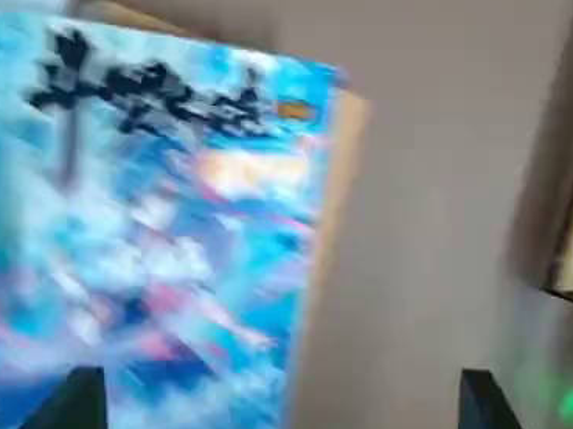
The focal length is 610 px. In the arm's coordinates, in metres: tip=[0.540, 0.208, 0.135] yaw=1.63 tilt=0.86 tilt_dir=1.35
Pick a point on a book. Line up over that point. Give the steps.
Book: at (146, 269)
Spot straight below the gripper: (99, 262)
Offset right in the image ~ 0.017 m
Offset up in the image ~ -0.009 m
Image right, in the arm's axes = (cos(yaw), sin(yaw)) = (cos(1.63), sin(1.63)) = (-0.059, 0.998)
Image up, in the arm's axes = (-sin(yaw), cos(yaw)) = (-0.998, -0.059)
Move = offset right * image right + offset up * image up = 0.017 * (-0.059, 0.998) + (-0.009) * (-0.998, -0.059) = (0.008, 0.017) m
New position = tip + move = (0.540, 0.208) + (0.008, 0.017) = (0.548, 0.225) m
Length of the move = sqrt(0.008**2 + 0.017**2) = 0.019 m
Lined up to begin with (within 0.02 m)? 0.019 < 0.02, so yes
